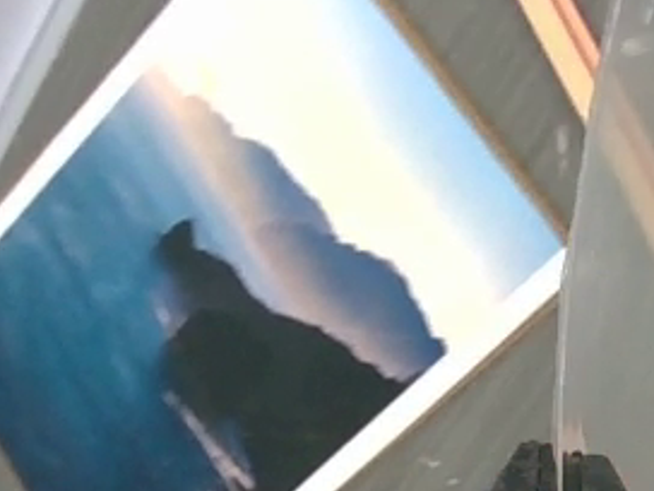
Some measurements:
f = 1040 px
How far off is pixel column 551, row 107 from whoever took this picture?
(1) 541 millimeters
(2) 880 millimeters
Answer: (1)
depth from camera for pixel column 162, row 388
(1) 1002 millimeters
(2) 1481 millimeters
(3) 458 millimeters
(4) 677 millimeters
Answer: (4)
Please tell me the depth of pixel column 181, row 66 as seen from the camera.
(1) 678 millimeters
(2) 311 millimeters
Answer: (1)
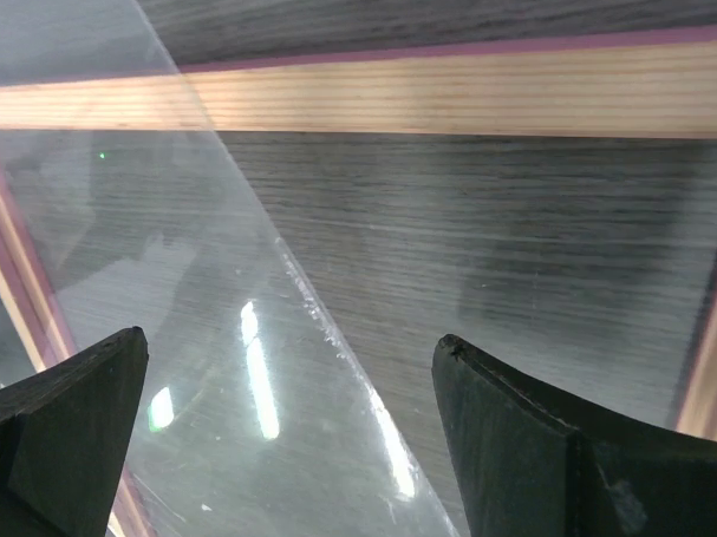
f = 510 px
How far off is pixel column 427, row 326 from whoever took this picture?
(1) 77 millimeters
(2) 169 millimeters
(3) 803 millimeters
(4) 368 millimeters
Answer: (2)
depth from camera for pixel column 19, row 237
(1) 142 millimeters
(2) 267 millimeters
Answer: (2)
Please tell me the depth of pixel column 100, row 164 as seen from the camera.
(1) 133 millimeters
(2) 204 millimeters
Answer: (2)
